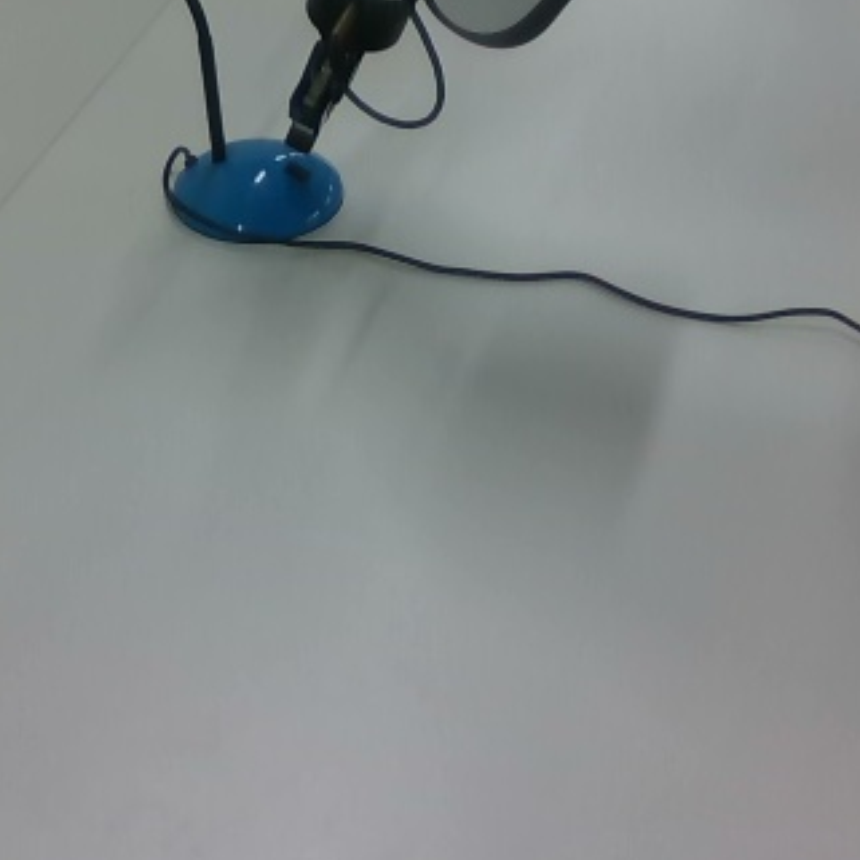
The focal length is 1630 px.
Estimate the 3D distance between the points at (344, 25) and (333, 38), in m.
0.015
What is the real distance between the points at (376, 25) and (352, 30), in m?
0.017
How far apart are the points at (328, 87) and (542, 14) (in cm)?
24.3
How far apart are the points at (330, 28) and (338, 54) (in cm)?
2.1
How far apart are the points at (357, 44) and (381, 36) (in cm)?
1.8
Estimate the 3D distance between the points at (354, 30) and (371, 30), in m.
0.011
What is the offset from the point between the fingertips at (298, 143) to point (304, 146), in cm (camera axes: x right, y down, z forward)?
0.3, 0.4, -1.9
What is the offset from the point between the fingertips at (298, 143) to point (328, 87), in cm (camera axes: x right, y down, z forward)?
1.6, -3.3, -8.7
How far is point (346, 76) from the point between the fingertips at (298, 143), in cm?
9.7
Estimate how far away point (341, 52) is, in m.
1.163
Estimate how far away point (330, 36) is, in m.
1.159
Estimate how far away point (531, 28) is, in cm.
98.6
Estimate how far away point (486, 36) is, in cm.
99.6
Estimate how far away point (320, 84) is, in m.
1.176
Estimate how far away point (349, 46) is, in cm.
115.9
